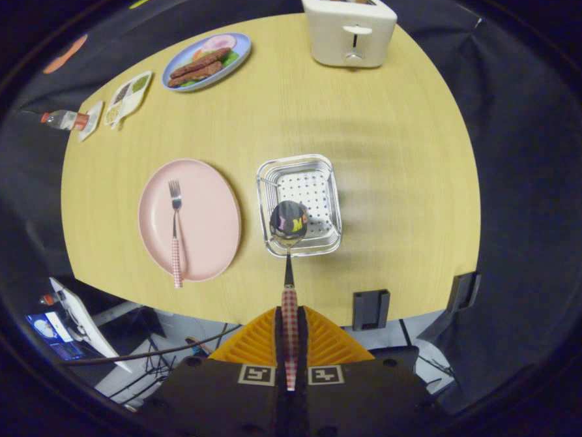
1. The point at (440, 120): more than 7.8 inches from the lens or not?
Yes
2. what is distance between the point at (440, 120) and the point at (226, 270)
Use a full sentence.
Measured point to point, the point at (440, 120) and the point at (226, 270) are 18.5 inches apart.
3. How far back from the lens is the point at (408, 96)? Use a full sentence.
The distance between the lens and the point at (408, 96) is 10.3 inches.
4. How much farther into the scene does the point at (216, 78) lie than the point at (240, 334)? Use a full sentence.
The depth gap between the point at (240, 334) and the farther point at (216, 78) is 6.9 inches.
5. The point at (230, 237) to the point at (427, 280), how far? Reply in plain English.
Straight-line distance, the point at (230, 237) to the point at (427, 280): 12.6 inches.
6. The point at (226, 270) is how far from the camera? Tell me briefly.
The point at (226, 270) is at a depth of 12.3 inches.
